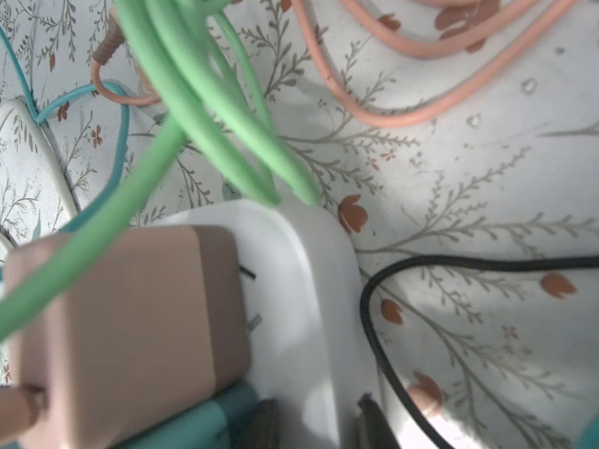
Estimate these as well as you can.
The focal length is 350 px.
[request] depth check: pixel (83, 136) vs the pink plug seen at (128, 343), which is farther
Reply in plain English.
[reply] For pixel (83, 136) versus the pink plug seen at (128, 343), the deeper object is pixel (83, 136).
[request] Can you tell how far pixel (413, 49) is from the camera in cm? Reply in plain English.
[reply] In camera coordinates, pixel (413, 49) has a depth of 10 centimeters.
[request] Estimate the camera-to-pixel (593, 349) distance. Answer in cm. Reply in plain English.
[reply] From the lens, pixel (593, 349) is about 8 centimeters away.
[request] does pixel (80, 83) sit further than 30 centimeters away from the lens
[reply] No.
